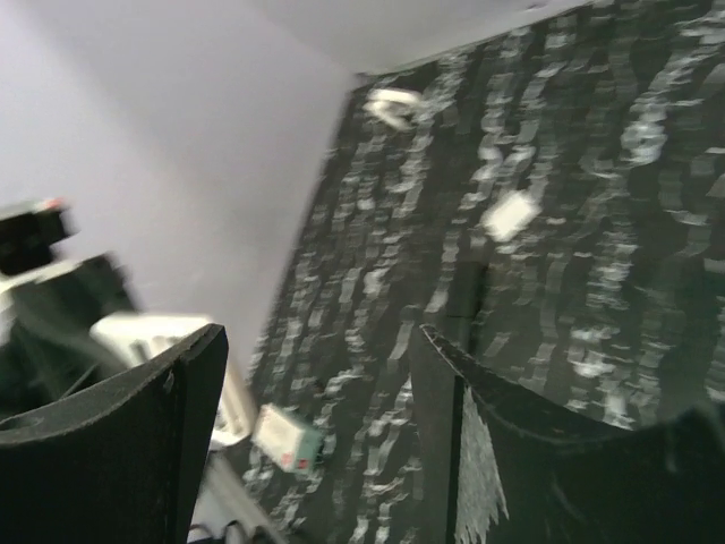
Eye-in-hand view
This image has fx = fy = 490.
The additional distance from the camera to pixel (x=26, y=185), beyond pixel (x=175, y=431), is 0.552m.
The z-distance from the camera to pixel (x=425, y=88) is 0.723m.
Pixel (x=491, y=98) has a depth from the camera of 0.609m.
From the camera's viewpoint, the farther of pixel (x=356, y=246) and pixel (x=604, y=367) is pixel (x=356, y=246).
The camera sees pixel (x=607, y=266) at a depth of 0.426m.
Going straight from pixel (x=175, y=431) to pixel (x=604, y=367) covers 0.381m.
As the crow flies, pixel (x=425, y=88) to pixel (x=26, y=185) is 0.578m.
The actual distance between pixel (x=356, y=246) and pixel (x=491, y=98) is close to 0.268m.
